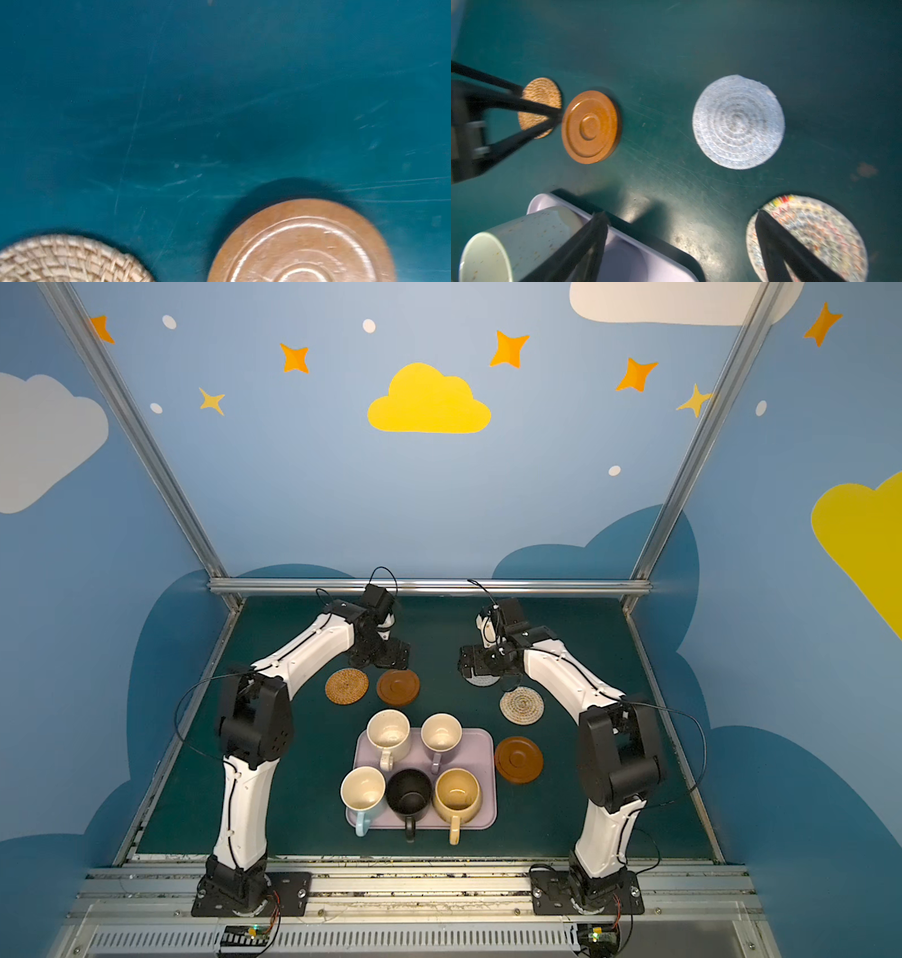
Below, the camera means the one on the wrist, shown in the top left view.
Question: Any idea how far point [261, 114] is from point [235, 190] in cm? Digits only.
Answer: 4

Question: What distance separates point [261, 114] from the camera in cm? Digits only.
Answer: 15

Question: What's the depth to point [235, 190] in cm? Digits only.
Answer: 15

Question: I want to know how far point [176, 231] is from the camera. (in cm) Digits only.
Answer: 16

Question: From where this photo was taken, how far away is point [240, 190] in cm? Digits only.
Answer: 15

Question: Quick check: how far is point [121, 193] from point [77, 138] in cm? Digits only.
Answer: 3

Question: How far back from the lens is point [77, 138] in cm? Digits only.
Answer: 16

